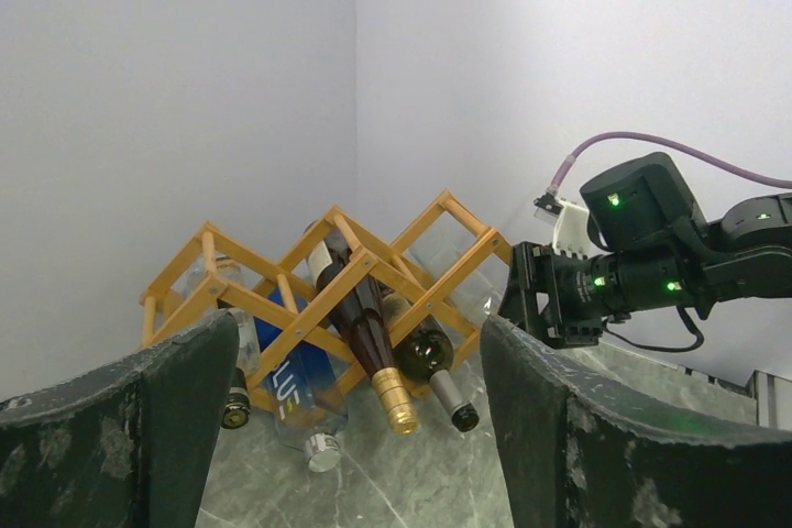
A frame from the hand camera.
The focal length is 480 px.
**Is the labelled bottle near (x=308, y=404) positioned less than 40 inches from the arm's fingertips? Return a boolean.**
true

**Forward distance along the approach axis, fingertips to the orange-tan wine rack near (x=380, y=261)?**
9.6 inches

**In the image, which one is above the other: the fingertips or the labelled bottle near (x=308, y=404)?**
the fingertips

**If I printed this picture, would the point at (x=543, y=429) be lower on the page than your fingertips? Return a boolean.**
true

